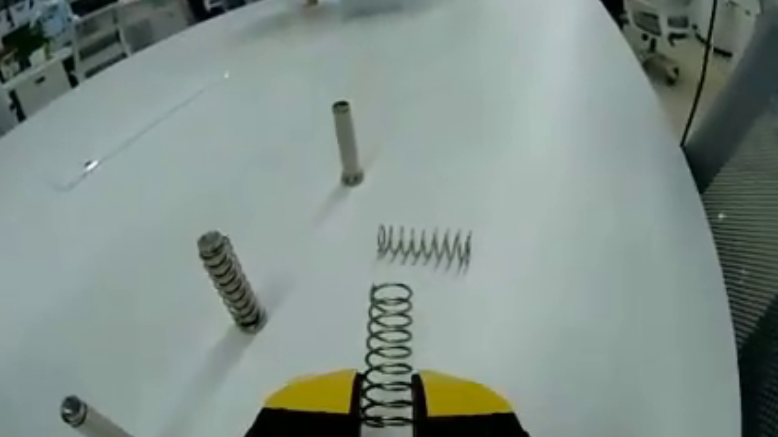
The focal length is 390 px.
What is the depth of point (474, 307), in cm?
18.3
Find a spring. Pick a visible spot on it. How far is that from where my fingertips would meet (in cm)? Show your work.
Where the fingertips would meet: pixel (405, 376), depth ≈ 11.6 cm
Spring: pixel (397, 242), depth ≈ 22.4 cm
Forward = object depth - fingertip depth = 22.4 - 11.6 = 10.8 cm
Right of the fingertips ≈ -0.2 cm
Down from the fingertips ≈ -3.0 cm
Straight-line distance = √(forward² + right² + down²) = √(10.8² + (-0.2)² + (-3.0)²) = 11.2 cm
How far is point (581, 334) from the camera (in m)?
0.161
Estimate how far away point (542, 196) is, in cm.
24.6
